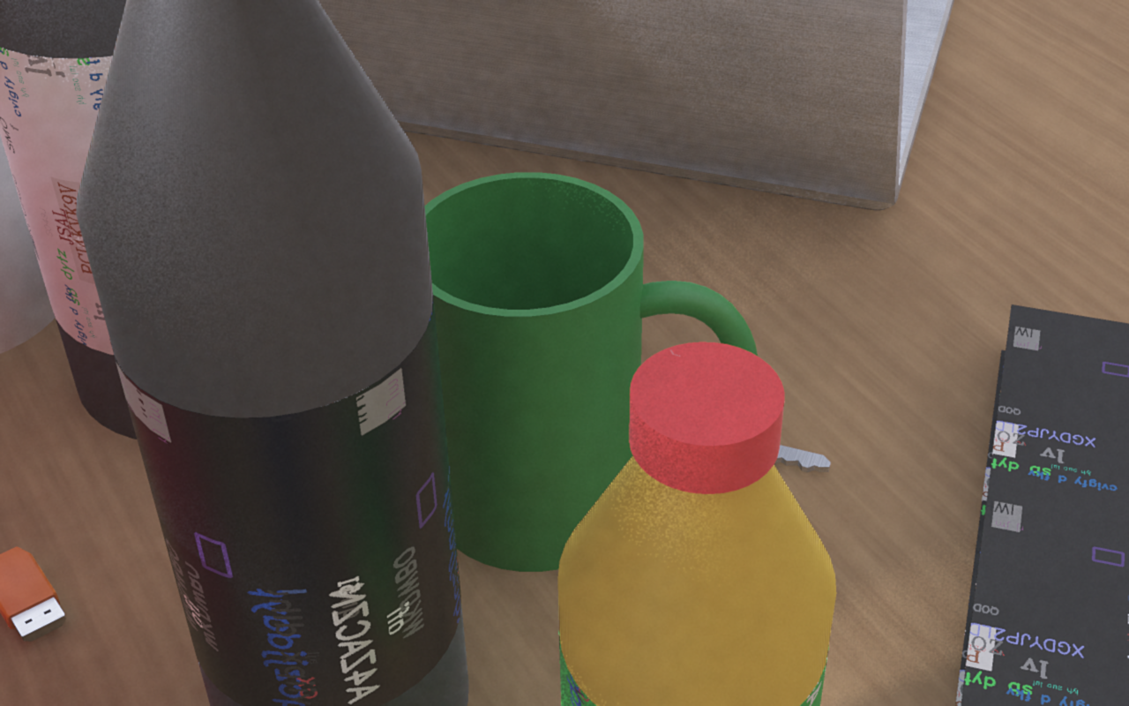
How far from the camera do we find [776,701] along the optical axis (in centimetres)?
32.4

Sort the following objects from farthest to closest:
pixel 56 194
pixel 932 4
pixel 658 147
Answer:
1. pixel 932 4
2. pixel 658 147
3. pixel 56 194

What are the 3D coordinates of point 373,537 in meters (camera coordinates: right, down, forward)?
(-0.046, 0.045, 0.376)

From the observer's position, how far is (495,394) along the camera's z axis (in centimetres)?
45.4

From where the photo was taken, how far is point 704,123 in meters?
0.62

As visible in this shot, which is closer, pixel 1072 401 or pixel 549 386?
pixel 549 386

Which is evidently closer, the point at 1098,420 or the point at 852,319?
the point at 1098,420

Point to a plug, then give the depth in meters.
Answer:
(27, 597), 0.490 meters

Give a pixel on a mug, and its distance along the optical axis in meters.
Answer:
[542,364], 0.445 meters

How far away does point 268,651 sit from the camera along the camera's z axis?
39.5 cm

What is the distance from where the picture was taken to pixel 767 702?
32.3 cm

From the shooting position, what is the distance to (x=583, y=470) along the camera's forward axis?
47.9 centimetres

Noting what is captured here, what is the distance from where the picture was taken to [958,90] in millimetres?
721

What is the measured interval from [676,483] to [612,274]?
7.82 inches

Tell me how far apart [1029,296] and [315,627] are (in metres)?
0.34

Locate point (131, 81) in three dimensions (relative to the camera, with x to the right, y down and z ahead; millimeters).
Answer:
(-87, -54, 311)

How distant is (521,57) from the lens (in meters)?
0.60

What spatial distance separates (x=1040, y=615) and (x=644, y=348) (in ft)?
0.61

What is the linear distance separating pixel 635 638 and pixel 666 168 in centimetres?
37.9
